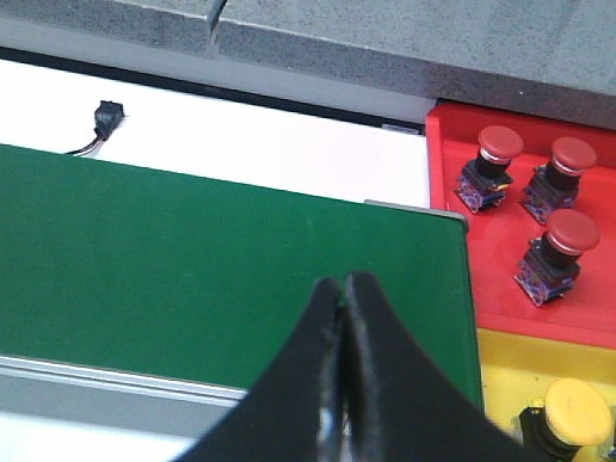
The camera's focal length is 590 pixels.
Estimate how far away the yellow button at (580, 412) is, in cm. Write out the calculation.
True size ≈ 3.6 cm
Edges: (546, 412), (609, 412)
Size in the image = 609 − 546 = 63 px
Depth = focal length × true size ÷ size in the image = 590 × 3.6 ÷ 63 = 33.7 cm
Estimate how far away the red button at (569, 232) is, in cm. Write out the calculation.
True size ≈ 3.7 cm
Edges: (548, 232), (599, 232)
Size in the image = 599 − 548 = 51 px
Depth = focal length × true size ÷ size in the image = 590 × 3.7 ÷ 51 = 42.8 cm
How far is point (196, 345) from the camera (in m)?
0.328
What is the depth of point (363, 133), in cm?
59.2
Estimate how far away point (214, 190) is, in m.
0.410
